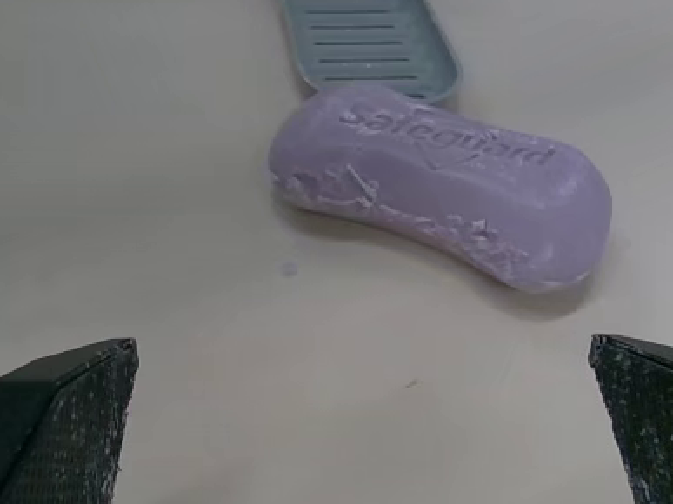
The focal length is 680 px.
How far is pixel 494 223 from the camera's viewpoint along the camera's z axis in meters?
0.162

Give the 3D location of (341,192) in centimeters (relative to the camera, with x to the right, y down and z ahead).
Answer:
(0.1, -1.5, 17.3)

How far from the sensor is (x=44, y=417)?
0.067m

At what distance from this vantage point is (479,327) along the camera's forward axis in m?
0.167

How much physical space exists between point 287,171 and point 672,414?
11.5 cm

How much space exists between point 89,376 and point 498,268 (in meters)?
0.109

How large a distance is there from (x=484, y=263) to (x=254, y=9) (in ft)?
0.487

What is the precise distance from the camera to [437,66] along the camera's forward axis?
23.1cm

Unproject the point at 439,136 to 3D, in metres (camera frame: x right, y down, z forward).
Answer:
(0.025, -0.028, 0.171)

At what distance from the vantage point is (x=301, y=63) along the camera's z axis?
0.223 metres

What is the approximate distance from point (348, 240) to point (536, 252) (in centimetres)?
5.0

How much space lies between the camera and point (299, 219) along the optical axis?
188 mm

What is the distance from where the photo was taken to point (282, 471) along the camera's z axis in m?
0.130

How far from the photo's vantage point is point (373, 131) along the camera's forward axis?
170mm

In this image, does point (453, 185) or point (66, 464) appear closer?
point (66, 464)

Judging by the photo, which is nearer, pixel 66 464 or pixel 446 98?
pixel 66 464

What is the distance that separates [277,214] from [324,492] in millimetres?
84

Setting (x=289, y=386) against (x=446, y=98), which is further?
(x=446, y=98)

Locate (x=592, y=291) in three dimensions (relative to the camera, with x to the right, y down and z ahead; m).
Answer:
(0.066, 0.010, 0.178)

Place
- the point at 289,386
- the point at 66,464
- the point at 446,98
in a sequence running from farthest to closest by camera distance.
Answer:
the point at 446,98 → the point at 289,386 → the point at 66,464

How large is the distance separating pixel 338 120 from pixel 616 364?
97mm

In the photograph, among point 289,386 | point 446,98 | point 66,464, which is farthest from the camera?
point 446,98

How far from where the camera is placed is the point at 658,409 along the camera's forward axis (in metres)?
0.087
